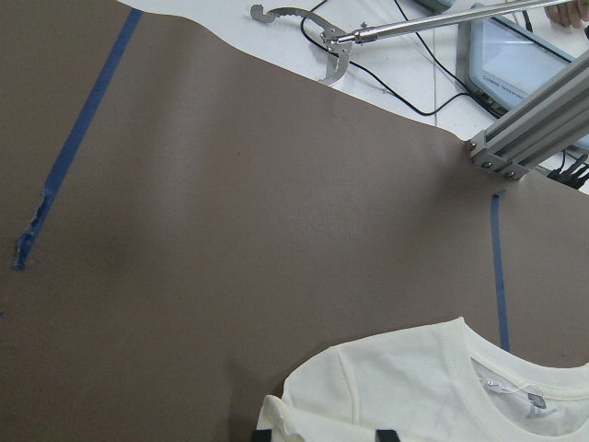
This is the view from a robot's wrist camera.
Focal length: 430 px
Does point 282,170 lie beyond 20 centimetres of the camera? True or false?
true
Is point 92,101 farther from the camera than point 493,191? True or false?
false
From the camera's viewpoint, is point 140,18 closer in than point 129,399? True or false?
false
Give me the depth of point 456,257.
approx. 41.2 centimetres
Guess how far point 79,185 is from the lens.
approx. 30.8 centimetres
